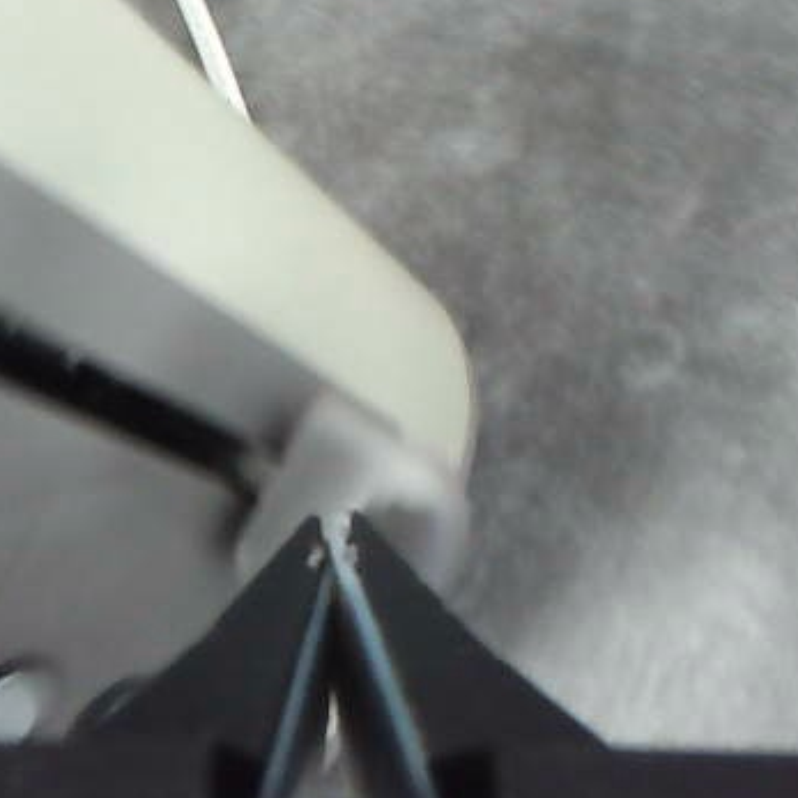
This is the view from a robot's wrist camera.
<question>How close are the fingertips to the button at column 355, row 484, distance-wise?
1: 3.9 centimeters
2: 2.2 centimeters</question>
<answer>1</answer>
